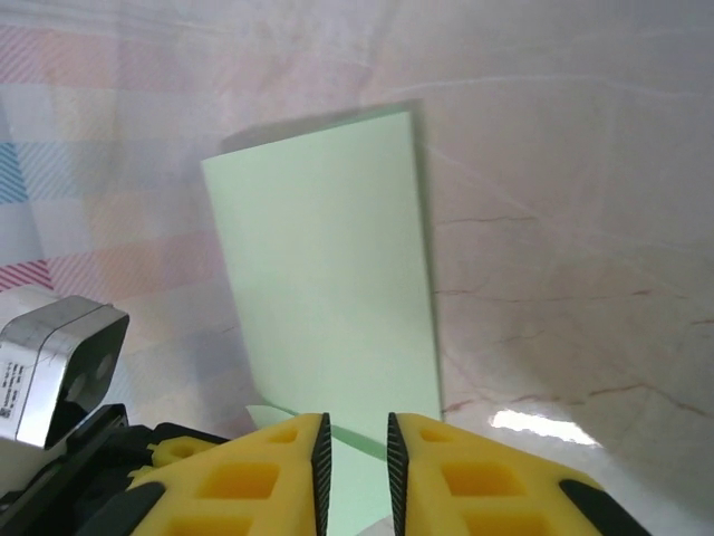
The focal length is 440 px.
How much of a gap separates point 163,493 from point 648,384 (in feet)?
0.272

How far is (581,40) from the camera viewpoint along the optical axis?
75 millimetres

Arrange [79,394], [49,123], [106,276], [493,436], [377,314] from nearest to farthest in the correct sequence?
[493,436] < [377,314] < [79,394] < [106,276] < [49,123]

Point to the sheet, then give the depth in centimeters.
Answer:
(324, 279), 14.4 centimeters

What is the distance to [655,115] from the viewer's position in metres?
0.070

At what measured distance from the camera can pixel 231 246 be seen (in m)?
0.186

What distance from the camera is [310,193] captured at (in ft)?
0.455

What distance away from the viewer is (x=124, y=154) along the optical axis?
0.263 m

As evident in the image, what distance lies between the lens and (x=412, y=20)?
0.098m

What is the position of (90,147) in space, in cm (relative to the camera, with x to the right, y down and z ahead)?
(-18.8, -8.8, 31.4)

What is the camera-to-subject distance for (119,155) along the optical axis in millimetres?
269

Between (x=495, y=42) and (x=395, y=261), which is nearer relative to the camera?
(x=495, y=42)

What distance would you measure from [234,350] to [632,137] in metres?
0.178

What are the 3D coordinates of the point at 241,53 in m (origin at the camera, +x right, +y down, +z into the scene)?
(-0.038, -0.074, 0.149)

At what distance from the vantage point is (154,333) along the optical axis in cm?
29.5

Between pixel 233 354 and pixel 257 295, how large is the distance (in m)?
0.046

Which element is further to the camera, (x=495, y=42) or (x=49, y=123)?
(x=49, y=123)
